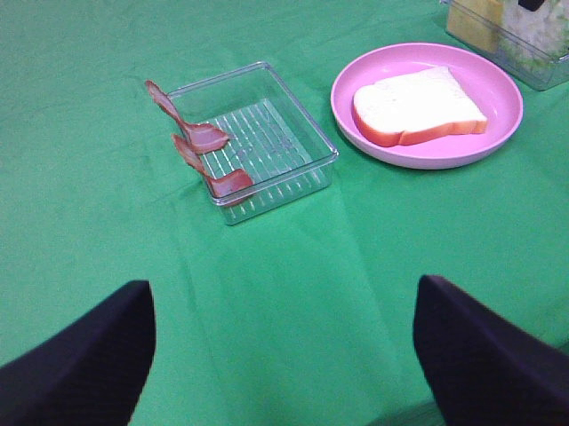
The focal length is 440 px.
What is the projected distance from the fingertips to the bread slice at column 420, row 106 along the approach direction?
approximately 396 mm
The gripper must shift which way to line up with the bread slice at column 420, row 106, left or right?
right
